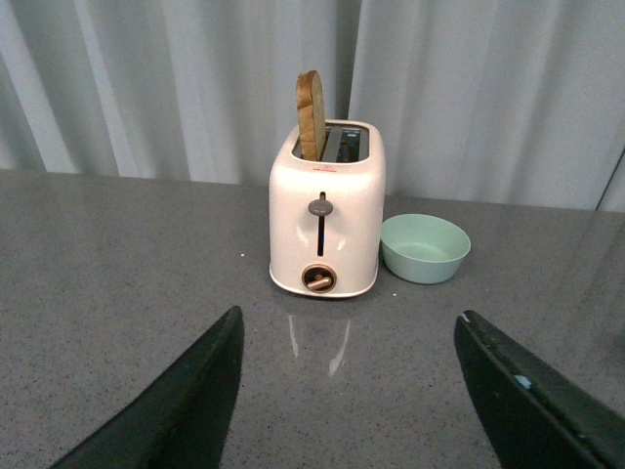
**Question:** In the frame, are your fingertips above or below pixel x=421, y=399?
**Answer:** above

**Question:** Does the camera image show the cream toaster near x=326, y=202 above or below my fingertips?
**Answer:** above

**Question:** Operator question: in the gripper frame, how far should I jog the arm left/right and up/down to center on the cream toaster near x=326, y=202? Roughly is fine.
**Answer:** 1 cm to the right, 8 cm down

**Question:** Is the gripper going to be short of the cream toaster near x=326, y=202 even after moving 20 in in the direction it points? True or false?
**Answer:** false

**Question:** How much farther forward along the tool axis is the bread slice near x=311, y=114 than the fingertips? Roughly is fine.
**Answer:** 35 cm

